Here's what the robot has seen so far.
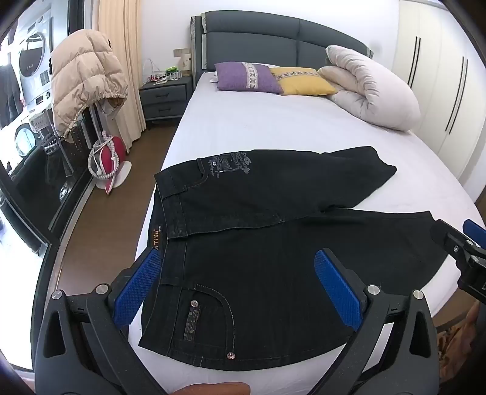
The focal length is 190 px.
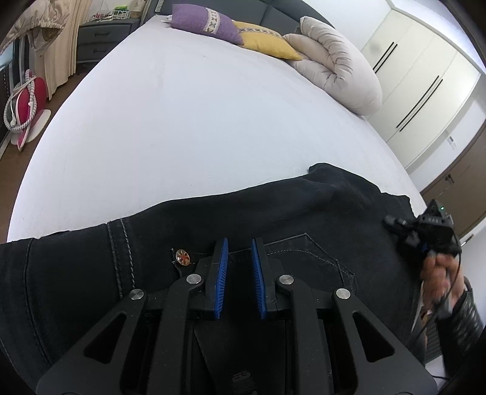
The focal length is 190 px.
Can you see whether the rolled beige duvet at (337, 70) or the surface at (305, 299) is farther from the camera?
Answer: the rolled beige duvet at (337, 70)
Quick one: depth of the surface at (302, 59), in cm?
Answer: 101.7 centimeters
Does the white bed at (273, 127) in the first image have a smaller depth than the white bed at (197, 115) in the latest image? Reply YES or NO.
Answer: NO
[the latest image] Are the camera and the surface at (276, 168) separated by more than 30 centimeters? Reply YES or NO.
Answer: NO
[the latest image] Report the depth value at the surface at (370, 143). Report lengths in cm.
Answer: 72.0 centimeters
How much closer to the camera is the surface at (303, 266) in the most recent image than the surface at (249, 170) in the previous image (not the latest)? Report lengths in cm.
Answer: 28.6 centimeters
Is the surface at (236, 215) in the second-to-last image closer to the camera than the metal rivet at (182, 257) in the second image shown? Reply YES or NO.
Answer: NO
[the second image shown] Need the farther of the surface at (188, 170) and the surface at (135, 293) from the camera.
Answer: the surface at (188, 170)
